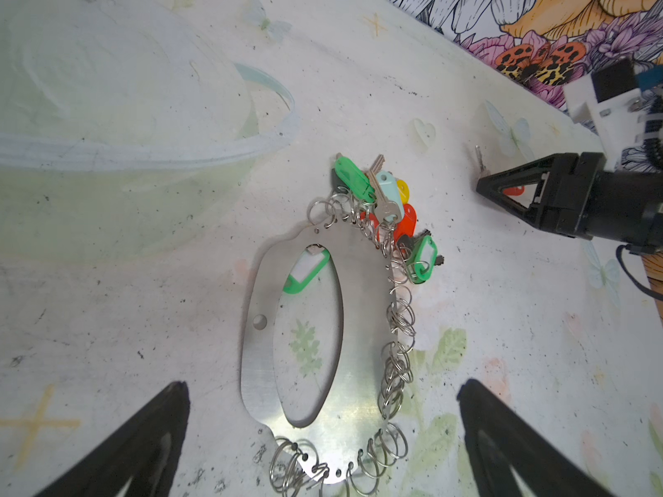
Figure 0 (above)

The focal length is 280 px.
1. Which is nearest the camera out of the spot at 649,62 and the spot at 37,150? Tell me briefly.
That's the spot at 37,150.
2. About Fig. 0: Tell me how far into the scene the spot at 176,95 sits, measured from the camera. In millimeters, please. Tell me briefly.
Looks like 199 millimetres.
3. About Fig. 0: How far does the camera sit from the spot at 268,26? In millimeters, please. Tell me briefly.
Estimated at 254 millimetres.
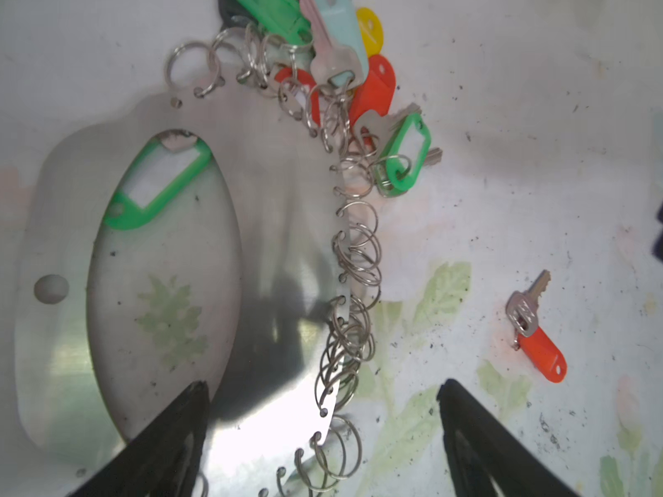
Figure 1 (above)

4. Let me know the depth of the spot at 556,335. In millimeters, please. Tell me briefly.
Looks like 211 millimetres.
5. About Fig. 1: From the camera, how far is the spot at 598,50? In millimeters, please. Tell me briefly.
255 millimetres, roughly.
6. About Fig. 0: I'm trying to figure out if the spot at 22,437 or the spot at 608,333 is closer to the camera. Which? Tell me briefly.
The spot at 22,437, it seems.
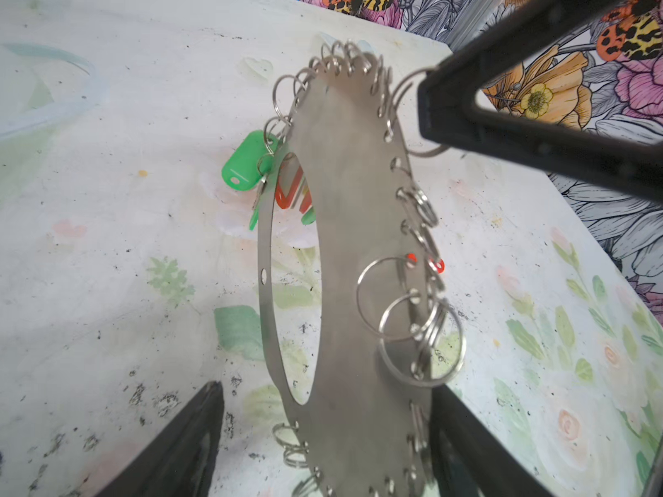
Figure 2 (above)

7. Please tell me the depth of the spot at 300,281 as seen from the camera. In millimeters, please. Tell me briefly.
About 224 millimetres from the camera.
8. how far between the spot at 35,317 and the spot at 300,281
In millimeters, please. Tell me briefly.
Straight line: 155 millimetres.
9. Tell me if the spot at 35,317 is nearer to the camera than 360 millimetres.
Yes.
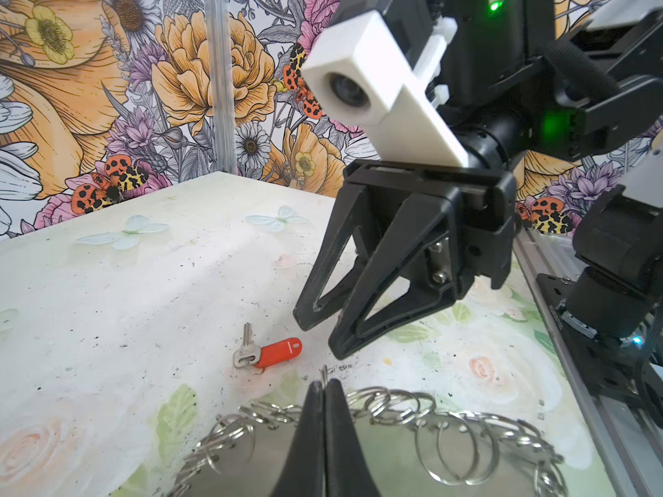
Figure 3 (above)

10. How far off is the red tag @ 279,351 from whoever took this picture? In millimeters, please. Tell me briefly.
267 millimetres from the camera.
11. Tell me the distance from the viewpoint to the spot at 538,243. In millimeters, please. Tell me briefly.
About 539 millimetres from the camera.
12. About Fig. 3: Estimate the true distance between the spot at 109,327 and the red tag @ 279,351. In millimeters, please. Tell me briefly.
They're about 175 millimetres apart.
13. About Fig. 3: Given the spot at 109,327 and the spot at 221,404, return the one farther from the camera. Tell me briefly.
the spot at 109,327
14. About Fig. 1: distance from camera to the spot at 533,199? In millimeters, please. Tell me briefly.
About 207 millimetres.
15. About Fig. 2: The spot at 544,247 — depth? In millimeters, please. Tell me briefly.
The camera is 413 millimetres from the spot at 544,247.
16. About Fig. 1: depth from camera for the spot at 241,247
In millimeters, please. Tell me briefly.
Its depth is about 122 millimetres.
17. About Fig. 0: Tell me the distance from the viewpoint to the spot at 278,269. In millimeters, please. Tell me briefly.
Estimated at 204 millimetres.
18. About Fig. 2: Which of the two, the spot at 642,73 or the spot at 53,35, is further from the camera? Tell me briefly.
The farther one is the spot at 642,73.
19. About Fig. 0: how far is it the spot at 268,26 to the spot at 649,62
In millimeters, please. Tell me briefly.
About 643 millimetres apart.
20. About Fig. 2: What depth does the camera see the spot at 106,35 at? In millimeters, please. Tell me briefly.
I'd estimate 248 millimetres.
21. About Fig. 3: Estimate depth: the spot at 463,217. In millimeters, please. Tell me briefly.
Roughly 143 millimetres.
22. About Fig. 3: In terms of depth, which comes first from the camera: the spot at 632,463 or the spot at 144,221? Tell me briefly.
The spot at 632,463 is closer.
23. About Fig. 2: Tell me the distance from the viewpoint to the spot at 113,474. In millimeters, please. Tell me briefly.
Somewhere near 137 millimetres.
